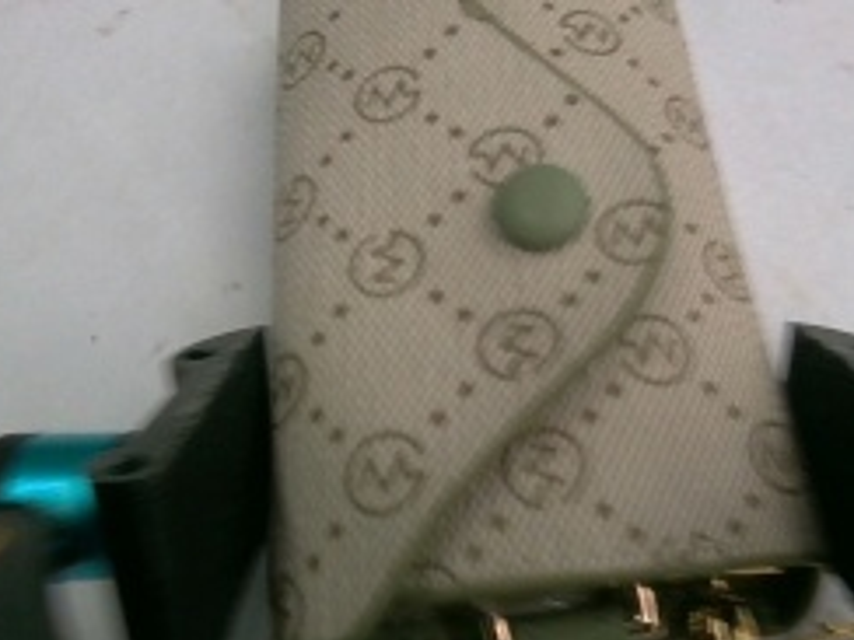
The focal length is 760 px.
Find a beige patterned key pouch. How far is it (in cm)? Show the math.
Location: (533, 445)
Edge pixels: (274, 330), (757, 330)
Size in pixels = 757 - 274 = 483 px
True size ≈ 5.4 cm
Distance from the camera = focal length * true size / size in pixels = 760 * 5.4 / 483 = 8.5 cm
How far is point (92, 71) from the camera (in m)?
0.128
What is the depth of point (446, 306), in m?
0.081
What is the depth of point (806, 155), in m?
0.123
